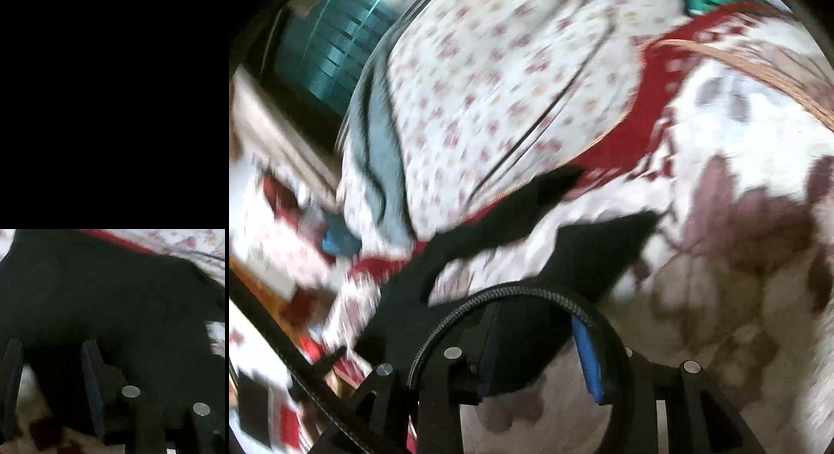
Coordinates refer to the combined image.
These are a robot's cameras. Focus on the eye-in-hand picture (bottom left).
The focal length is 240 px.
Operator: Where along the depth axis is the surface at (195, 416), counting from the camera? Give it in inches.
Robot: About 3.1 inches.
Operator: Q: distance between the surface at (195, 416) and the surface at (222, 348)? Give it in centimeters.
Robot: About 27.3 centimeters.
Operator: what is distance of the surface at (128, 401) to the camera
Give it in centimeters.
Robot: About 8.2 centimeters.
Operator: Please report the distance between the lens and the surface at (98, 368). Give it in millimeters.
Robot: About 100 millimeters.
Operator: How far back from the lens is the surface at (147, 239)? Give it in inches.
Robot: About 18.3 inches.
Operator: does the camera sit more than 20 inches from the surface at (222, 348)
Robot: No.
